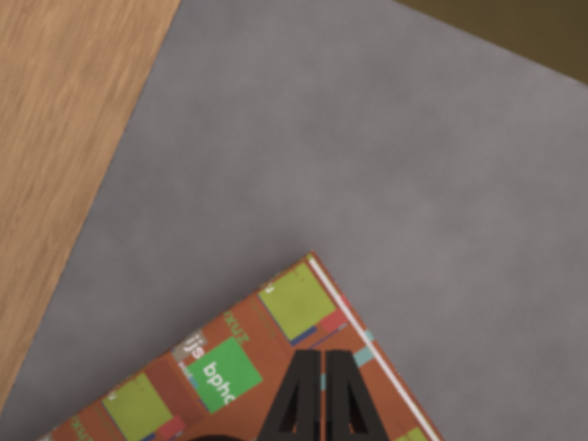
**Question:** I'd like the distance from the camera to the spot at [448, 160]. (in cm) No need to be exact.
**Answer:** 18 cm.

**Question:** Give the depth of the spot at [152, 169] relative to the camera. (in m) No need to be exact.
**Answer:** 0.20 m.

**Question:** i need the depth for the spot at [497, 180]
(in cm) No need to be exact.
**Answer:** 18 cm.

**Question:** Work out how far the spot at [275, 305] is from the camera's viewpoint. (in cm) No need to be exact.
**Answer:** 18 cm.

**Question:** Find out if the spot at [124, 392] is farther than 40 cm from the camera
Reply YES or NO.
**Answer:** NO.

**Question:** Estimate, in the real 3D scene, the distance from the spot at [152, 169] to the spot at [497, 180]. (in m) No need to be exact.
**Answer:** 0.14 m.

